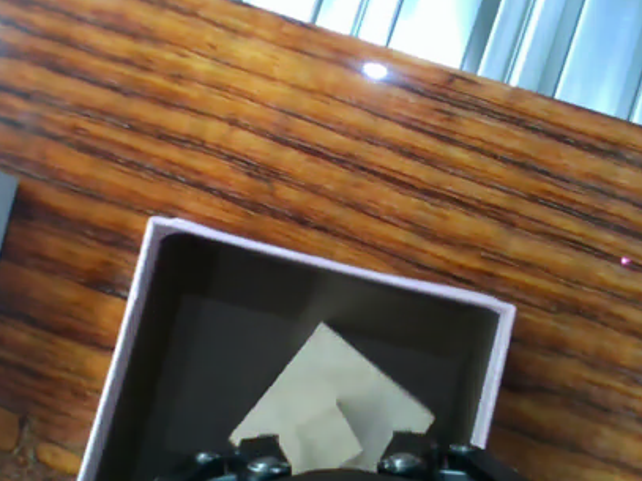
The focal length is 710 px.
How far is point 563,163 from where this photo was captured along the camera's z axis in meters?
0.348

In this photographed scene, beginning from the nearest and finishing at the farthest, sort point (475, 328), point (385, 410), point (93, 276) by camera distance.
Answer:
point (385, 410) → point (475, 328) → point (93, 276)

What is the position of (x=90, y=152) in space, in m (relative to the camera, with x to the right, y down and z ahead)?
(-0.114, -0.044, 0.360)

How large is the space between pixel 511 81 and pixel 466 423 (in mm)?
169

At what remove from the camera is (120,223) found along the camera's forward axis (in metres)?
0.356

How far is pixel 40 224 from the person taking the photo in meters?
0.358

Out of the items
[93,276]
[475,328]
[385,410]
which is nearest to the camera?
[385,410]

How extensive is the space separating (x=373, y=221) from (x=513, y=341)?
0.090 meters

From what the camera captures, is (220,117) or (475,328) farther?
(220,117)

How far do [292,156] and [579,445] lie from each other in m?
0.197

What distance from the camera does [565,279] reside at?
343mm

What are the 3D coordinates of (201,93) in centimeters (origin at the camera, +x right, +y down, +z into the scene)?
(-6.0, -7.3, 36.0)

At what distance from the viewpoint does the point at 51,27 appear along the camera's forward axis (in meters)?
0.366

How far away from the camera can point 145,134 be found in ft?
1.179

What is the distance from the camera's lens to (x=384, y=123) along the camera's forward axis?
35.4 cm

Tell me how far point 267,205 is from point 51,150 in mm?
111

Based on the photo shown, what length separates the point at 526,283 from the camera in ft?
1.128

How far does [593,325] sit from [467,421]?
0.089 m

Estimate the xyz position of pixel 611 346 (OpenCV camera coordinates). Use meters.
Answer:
(0.140, 0.051, 0.339)

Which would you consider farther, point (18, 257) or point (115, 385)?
point (18, 257)

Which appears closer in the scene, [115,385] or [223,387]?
[115,385]

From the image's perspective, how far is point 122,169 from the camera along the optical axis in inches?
14.10

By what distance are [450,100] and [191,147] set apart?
131 millimetres
